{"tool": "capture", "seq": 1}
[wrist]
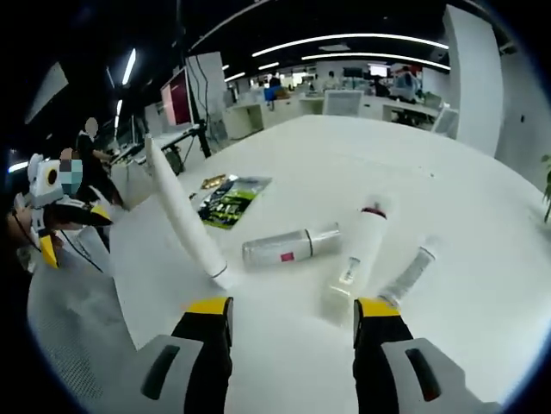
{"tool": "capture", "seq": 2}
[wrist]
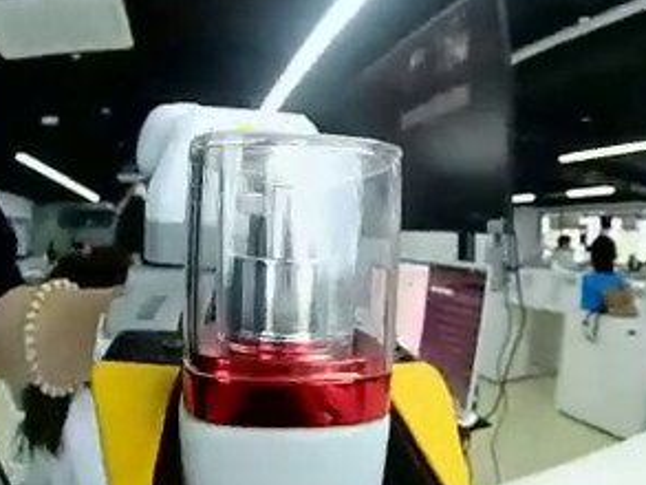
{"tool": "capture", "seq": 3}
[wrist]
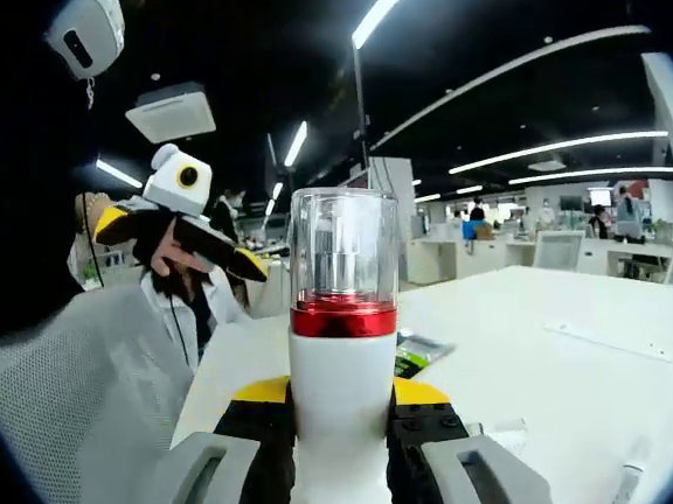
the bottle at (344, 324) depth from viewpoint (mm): 75
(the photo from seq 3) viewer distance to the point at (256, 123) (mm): 3168
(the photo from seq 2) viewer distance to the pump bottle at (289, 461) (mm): 71
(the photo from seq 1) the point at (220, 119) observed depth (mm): 3620
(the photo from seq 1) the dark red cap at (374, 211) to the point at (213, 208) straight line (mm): 290
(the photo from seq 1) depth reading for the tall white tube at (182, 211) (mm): 131
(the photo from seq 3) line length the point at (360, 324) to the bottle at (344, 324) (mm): 5
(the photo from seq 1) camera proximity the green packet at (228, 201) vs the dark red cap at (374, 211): dark red cap
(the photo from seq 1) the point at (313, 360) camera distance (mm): 129
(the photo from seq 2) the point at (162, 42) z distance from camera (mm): 3274
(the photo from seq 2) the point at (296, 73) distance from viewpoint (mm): 3702
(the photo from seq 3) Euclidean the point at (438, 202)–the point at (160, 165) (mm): 5991
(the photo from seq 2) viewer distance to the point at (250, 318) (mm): 74
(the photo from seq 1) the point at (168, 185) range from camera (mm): 112
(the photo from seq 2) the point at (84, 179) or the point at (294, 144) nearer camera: point at (294, 144)
